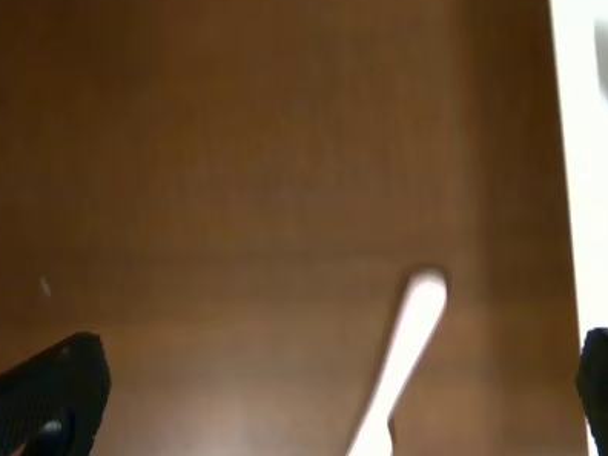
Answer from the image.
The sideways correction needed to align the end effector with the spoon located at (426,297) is 5 cm right.
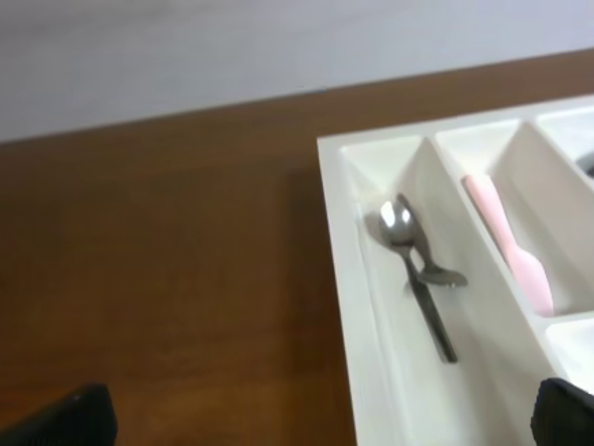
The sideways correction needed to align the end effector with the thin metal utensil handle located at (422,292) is 6 cm right.
